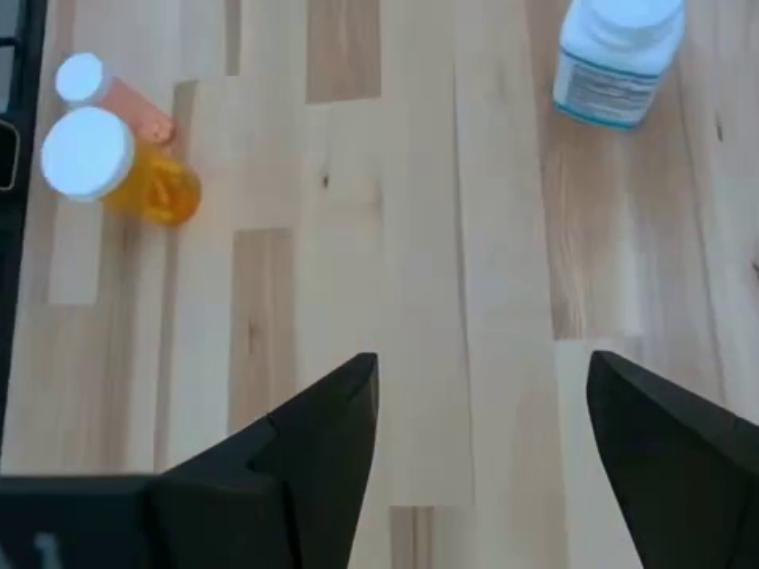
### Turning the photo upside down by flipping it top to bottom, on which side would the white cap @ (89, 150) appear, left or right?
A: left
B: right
A

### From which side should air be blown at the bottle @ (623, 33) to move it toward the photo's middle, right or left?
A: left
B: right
B

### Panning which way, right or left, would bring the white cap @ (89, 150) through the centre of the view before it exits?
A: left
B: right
A

